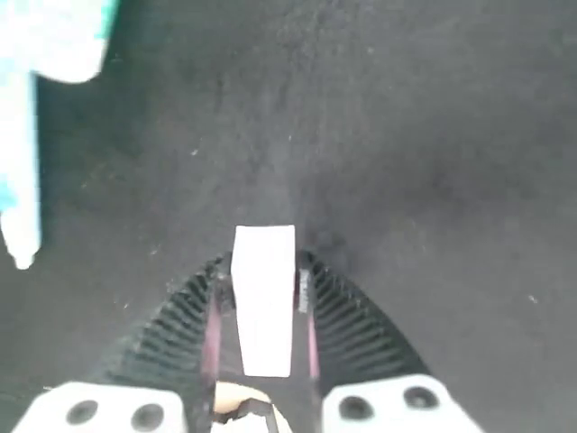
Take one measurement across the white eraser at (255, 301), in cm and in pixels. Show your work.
Actual size ≈ 1.7 cm
Endpoints: (235, 301), (292, 301)
Size in the image = 292 - 235 = 57 px
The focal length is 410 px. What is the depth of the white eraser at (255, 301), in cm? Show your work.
Depth = focal length × actual size / size in the image = 410 × 1.7 / 57 = 12.2 cm
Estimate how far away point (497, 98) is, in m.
0.124
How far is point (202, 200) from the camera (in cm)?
15.6
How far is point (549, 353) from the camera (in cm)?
18.2
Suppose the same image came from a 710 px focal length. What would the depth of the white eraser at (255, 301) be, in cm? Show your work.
Depth = focal length × actual size / size in the image = 710 × 1.7 / 57 = 21.2 cm
